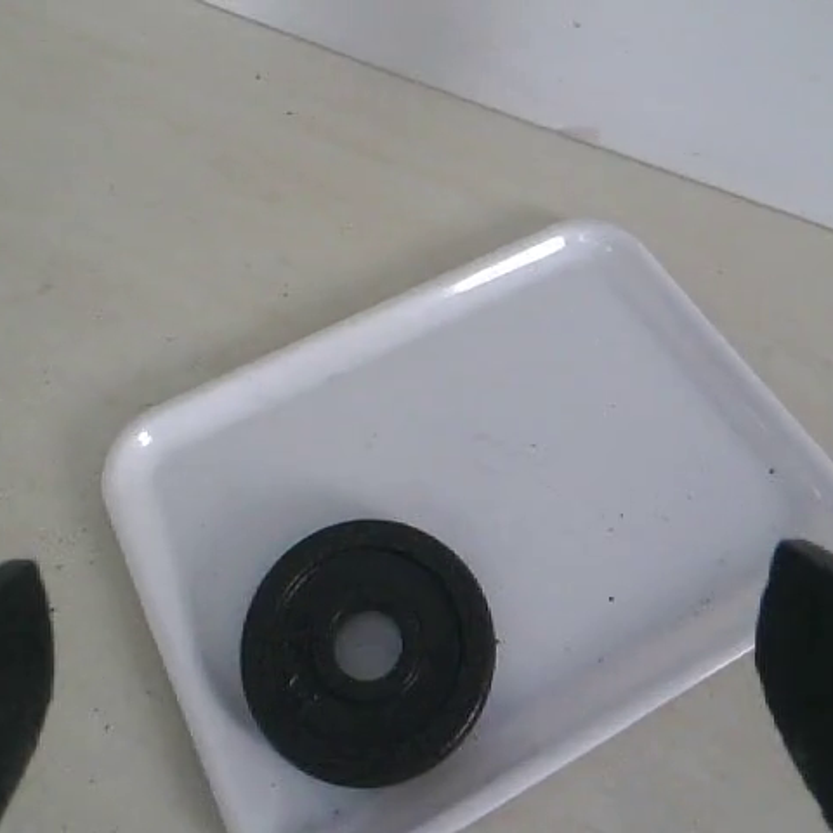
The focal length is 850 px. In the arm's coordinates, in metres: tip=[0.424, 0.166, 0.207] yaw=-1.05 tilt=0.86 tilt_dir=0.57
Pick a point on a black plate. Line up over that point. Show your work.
Black plate: pixel (368, 651)
Spot straight below the gripper: (414, 755)
Offset right in the picture: about -0.018 m
Offset up in the picture: about 0.037 m
Picture right, in the arm's axes = (cos(yaw), sin(yaw)) = (cos(-1.05), sin(-1.05)) = (0.498, -0.867)
Picture up, in the arm's axes = (-sin(yaw), cos(yaw)) = (0.867, 0.498)
Move = offset right * picture right + offset up * picture up = -0.018 * (0.498, -0.867) + 0.037 * (0.867, 0.498) = (0.023, 0.034) m
Target = tip + move = (0.424, 0.166) + (0.023, 0.034) = (0.447, 0.200) m
Distance to move = sqrt(0.023^2 + 0.034^2) = 0.041 m
Lined up already (within 0.02 m)? 0.041 >= 0.02, so no
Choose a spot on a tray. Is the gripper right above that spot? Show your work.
Tray: pixel (547, 419)
Spot straight below the gripper: (414, 755)
Offset right in the picture: about 0.058 m
Offset up in the picture: about 0.140 m
Picture right, in the arm's axes = (cos(yaw), sin(yaw)) = (cos(-1.05), sin(-1.05)) = (0.498, -0.867)
Picture up, in the arm's axes = (-sin(yaw), cos(yaw)) = (0.867, 0.498)
Move = offset right * picture right + offset up * picture up = 0.058 * (0.498, -0.867) + 0.140 * (0.867, 0.498) = (0.150, 0.019) m
Target = tip + move = (0.424, 0.166) + (0.150, 0.019) = (0.574, 0.185) m
Distance to move = sqrt(0.150^2 + 0.019^2) = 0.151 m
Lined up (within 0.02 m)? 0.151 >= 0.02, so no
